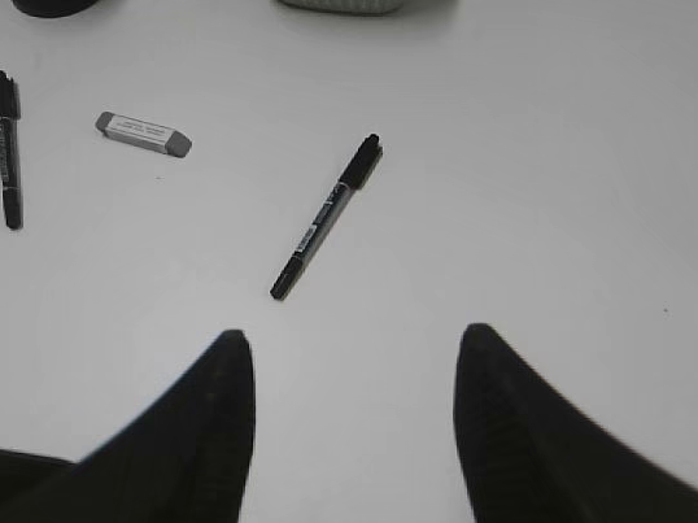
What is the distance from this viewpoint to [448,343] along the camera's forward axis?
14.72 inches

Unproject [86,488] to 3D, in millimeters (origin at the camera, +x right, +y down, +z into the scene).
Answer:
(-29, 25, 72)

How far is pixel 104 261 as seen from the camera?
0.403 m

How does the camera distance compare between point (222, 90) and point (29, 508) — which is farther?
point (222, 90)

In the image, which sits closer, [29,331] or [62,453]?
[62,453]

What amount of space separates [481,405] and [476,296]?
292mm

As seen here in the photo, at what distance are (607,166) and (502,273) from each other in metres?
0.119

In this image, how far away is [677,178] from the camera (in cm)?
43.3

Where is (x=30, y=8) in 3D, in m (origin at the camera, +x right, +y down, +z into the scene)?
(-0.250, -0.199, 0.506)

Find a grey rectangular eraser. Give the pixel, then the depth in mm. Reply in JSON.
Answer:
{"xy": [142, 134], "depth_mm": 442}

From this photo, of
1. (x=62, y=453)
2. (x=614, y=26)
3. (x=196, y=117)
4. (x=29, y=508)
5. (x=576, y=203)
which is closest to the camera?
(x=29, y=508)

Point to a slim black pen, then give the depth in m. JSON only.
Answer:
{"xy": [324, 217], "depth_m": 0.408}

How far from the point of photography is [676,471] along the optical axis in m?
0.338

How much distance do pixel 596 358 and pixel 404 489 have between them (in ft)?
0.442

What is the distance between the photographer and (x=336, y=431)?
0.349m

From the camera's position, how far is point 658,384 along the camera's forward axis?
1.184 feet

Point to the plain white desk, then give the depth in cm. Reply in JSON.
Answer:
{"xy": [571, 190], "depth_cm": 42.9}

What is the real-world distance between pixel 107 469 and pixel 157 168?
38.8 cm

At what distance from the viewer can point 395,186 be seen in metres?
0.431

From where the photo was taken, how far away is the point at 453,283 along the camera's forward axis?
39.3 centimetres
